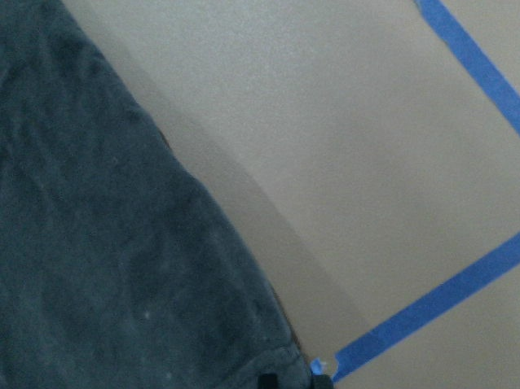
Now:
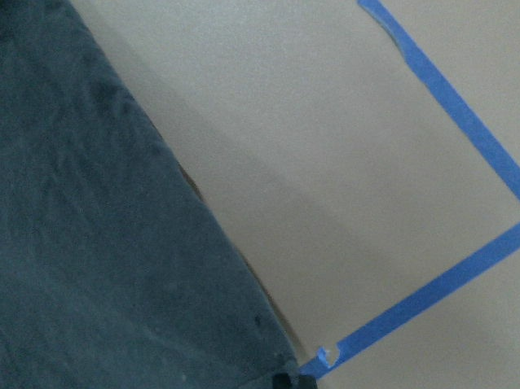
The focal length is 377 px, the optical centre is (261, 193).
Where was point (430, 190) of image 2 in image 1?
[450, 168]
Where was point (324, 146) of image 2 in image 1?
[323, 115]
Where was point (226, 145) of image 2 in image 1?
[206, 113]
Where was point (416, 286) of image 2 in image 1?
[433, 285]
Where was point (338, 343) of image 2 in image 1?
[337, 354]
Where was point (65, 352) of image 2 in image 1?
[3, 362]
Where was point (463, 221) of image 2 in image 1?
[490, 206]
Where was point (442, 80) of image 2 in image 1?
[465, 38]
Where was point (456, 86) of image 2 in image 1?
[481, 45]
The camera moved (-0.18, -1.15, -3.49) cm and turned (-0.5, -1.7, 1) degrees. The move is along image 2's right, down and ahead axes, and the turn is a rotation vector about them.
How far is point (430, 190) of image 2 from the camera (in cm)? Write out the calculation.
Match in image 1: (450, 168)
Lens distortion: small
Without the rotation = (450, 168) rotated by (0.5, 1.7, -1) degrees = (464, 161)
Parallax in x = 464 − 430 = 34 px
Pixels from centre = 464 − 261 = 203 px
Depth = (focal length × move right − pixels from centre × move ahead) ÷ parallax = (377 × (-0.18) − 203 × (-3.49)) ÷ 34 = (-67.86 − (-708.47)) ÷ 34 = 640.61 ÷ 34 = 18.8 cm
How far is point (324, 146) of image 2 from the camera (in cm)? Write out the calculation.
Match in image 1: (323, 115)
Lens distortion: small
Without the rotation = (323, 115) rotated by (0.5, 1.7, -1) degrees = (333, 110)
Parallax in y = 110 − 146 = -36 px
Pixels from centre = 110 − 193 = -83 px
Depth = (focal length × move down − pixels from centre × move ahead) ÷ parallax = (377 × (-1.15) − (-83) × (-3.49)) ÷ (-36) = (-433.55 − 289.67) ÷ (-36) = -723.22 ÷ (-36) = 20.1 cm
